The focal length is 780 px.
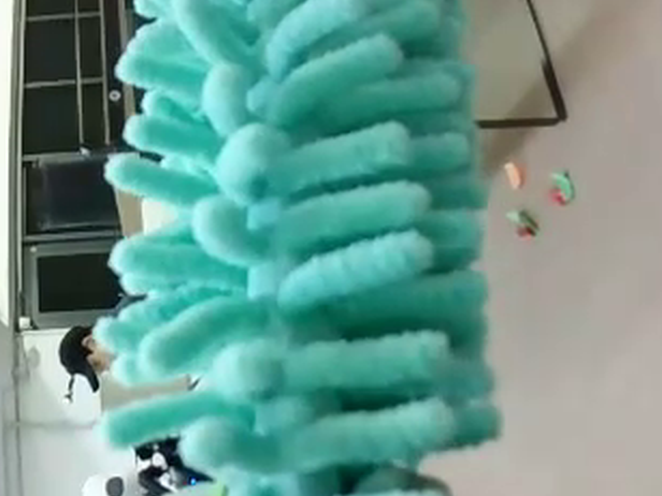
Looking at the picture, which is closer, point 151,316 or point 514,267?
point 151,316

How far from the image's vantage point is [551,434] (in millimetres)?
624

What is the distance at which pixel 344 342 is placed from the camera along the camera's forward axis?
0.098 meters

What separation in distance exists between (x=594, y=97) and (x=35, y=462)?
540.8 centimetres

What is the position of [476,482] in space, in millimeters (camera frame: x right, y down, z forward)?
(158, 247, 789)

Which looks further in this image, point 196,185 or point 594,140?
point 594,140

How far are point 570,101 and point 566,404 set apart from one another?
0.236 metres

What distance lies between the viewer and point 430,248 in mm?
100

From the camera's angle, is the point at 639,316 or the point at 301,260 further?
the point at 639,316

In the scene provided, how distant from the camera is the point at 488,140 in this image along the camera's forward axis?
706mm

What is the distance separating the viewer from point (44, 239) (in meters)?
5.537

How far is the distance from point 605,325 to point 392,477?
48.3 centimetres

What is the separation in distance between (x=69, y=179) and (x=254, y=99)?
230.66 inches

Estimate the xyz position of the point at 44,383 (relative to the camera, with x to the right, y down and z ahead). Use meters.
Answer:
(-2.062, 1.005, 5.295)

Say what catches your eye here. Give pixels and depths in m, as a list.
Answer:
- fluffy duster (310, 181): 0.099 m

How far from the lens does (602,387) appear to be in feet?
1.782

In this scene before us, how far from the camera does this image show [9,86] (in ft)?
17.783

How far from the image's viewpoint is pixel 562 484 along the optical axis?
0.606m
